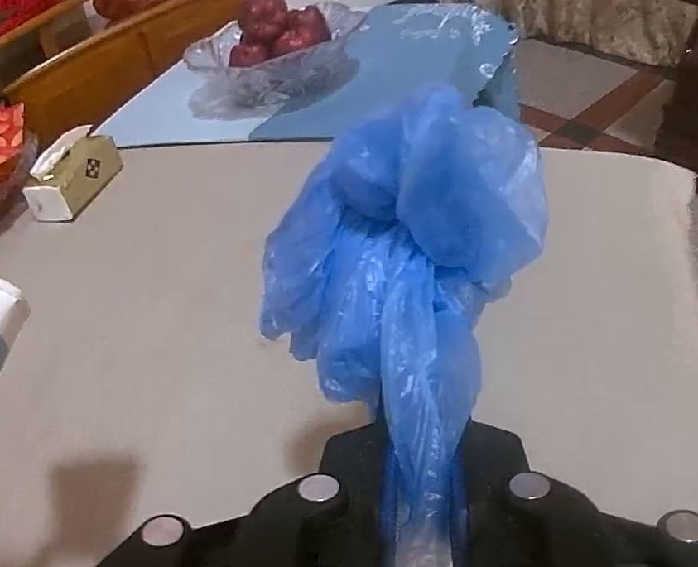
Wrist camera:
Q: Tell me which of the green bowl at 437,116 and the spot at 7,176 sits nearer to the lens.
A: I can't answer that: there isn't a green bowl in the photo.
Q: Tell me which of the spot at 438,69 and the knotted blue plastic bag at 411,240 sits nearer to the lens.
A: That's the knotted blue plastic bag at 411,240.
